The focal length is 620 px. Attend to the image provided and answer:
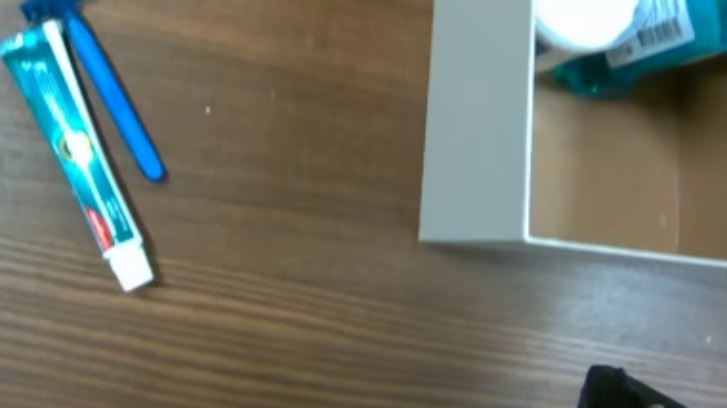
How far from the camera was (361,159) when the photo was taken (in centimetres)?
36.0

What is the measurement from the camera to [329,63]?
1.170ft

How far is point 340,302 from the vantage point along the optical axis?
1.148 ft

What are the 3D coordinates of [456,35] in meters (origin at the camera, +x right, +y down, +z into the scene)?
(0.050, -0.093, 0.346)

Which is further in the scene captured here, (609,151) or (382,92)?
(609,151)

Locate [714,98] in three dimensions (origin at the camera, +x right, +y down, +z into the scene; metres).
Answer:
(0.219, -0.067, 0.416)

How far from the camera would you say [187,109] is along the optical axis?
1.073 ft

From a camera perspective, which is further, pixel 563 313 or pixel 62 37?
pixel 563 313

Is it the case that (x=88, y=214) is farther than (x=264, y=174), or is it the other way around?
(x=264, y=174)

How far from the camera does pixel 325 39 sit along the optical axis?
1.171 feet

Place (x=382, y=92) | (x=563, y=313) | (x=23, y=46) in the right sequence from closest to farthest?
(x=23, y=46) → (x=382, y=92) → (x=563, y=313)

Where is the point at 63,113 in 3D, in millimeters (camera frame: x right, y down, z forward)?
(-151, -46, 295)

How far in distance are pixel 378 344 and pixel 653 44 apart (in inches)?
8.53

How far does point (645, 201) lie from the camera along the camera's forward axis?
0.425 m

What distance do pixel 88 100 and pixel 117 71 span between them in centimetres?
2.2

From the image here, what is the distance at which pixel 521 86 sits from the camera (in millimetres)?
282

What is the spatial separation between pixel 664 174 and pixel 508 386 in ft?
0.577

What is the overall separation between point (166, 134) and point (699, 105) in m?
0.337

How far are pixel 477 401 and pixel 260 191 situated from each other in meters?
0.176

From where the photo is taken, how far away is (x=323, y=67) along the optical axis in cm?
35.5

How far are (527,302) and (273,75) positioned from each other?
0.203 metres

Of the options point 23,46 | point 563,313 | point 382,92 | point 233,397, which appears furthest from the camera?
point 563,313

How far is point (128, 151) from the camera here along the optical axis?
31.5cm
